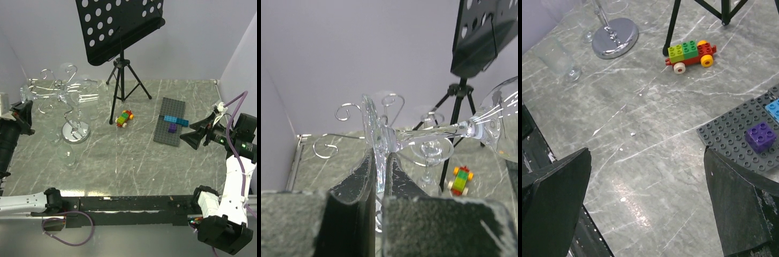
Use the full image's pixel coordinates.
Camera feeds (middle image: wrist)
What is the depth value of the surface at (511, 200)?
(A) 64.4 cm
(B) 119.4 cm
(A) 64.4 cm
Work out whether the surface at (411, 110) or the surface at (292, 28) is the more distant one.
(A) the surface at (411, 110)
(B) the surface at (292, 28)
(A) the surface at (411, 110)
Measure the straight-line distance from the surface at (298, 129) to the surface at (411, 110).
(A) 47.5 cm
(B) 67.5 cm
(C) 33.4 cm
(A) 47.5 cm
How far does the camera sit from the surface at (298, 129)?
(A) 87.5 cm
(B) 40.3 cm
(A) 87.5 cm
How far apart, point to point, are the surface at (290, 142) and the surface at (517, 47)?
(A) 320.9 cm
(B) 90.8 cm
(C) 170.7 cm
(B) 90.8 cm
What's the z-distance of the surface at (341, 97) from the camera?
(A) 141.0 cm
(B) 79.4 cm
(B) 79.4 cm
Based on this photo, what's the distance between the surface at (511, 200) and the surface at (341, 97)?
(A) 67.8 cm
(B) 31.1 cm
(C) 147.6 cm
(A) 67.8 cm
